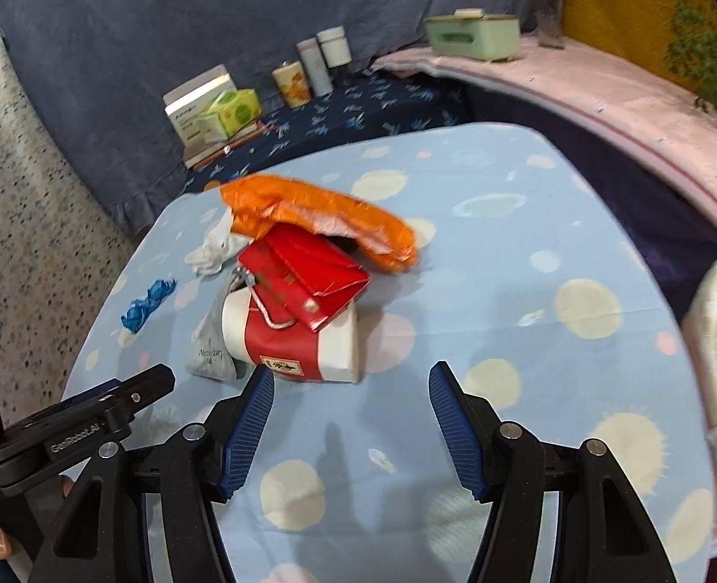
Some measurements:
> Less than 0.52 m between the lens and point (170,300)?
Yes
> Can you tell how far point (164,329) is from the camera?
Roughly 0.283 m
> What's the range from the camera to point (363,24)?
Roughly 0.702 m
> Depth check: which is nearer the camera, point (258,505) or point (179,308)?
Point (258,505)
> Work out how far point (532,418) is from the camera's viewpoint.
Roughly 0.147 m
> Find the depth of point (588,136).
Roughly 0.417 m
> Checking: how far is point (258,505) from point (170,300)?
Roughly 0.254 m
